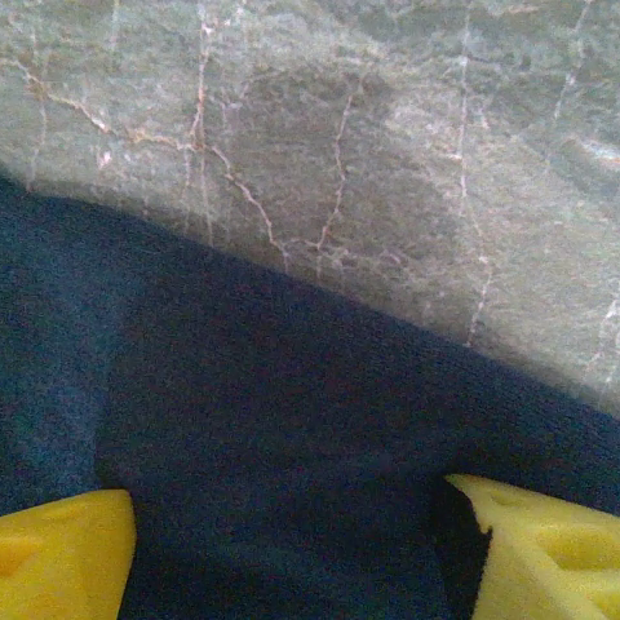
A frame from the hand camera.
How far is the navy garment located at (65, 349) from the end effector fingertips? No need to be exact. 0.05 metres.
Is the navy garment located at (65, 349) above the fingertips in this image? Yes.
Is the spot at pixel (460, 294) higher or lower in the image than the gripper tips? Higher.
